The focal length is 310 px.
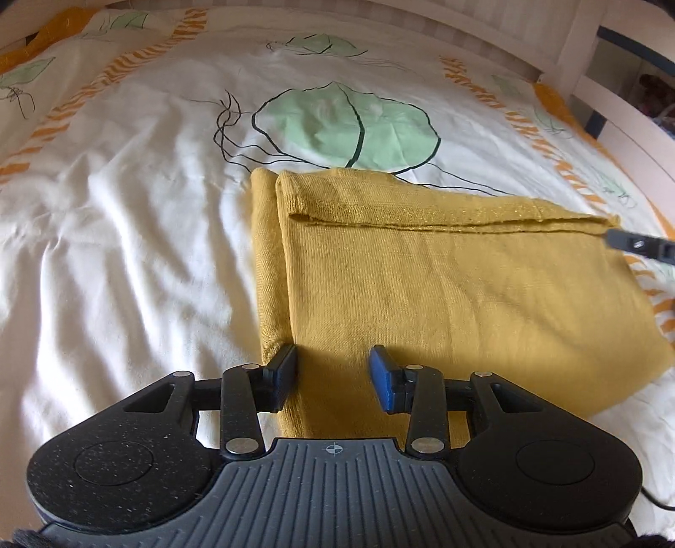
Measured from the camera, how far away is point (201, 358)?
13.9cm

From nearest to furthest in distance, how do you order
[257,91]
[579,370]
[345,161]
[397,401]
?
[397,401] < [579,370] < [345,161] < [257,91]

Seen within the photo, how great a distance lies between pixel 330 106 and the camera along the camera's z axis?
1.264 ft

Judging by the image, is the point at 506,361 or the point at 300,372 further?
the point at 506,361

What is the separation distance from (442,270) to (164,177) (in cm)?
22.2

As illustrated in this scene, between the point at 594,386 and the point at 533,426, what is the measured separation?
17.4 cm

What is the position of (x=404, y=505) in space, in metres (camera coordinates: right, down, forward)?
(0.012, 0.039, 0.044)

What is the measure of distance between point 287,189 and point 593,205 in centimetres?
50.9

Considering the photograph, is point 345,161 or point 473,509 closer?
point 473,509

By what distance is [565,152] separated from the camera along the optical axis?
20.64 inches

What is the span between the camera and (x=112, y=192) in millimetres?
191

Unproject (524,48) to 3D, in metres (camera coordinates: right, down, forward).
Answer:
(0.761, -0.936, 0.816)

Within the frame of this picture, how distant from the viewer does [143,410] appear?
7.3 centimetres

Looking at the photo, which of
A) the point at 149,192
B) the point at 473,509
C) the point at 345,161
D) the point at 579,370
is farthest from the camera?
the point at 345,161

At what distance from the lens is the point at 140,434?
0.187 ft

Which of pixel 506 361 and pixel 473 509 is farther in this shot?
pixel 506 361

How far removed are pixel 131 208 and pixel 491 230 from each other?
0.908ft

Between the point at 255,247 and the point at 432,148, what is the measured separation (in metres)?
0.262

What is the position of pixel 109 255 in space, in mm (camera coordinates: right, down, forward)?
(-141, -17, 160)

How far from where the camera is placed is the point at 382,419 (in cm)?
13.1

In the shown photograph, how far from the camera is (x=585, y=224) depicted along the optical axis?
27.7 cm

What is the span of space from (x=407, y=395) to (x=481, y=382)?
1.02 inches

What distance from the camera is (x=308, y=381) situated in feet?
0.448
